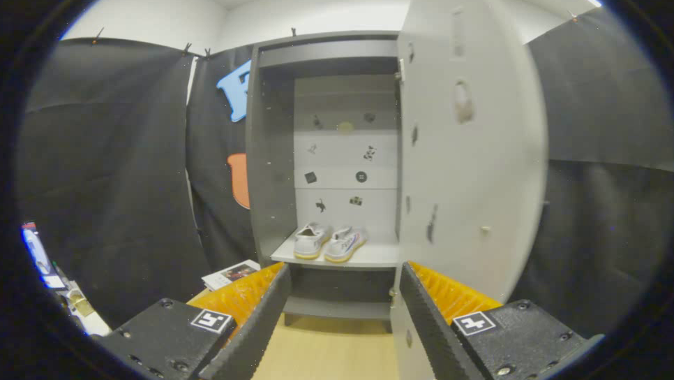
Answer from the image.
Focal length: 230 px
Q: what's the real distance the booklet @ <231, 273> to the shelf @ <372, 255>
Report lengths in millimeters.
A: It comes to 600 mm.
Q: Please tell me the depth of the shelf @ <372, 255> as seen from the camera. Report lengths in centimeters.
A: About 59.8 cm.
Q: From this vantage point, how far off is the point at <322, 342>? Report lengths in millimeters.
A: The point at <322, 342> sits about 572 mm away.
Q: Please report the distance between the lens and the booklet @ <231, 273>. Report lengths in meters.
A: 0.794 m from the camera.
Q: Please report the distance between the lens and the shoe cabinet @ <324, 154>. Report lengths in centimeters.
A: Its depth is about 77.5 cm.
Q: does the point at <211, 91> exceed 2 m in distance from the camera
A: No
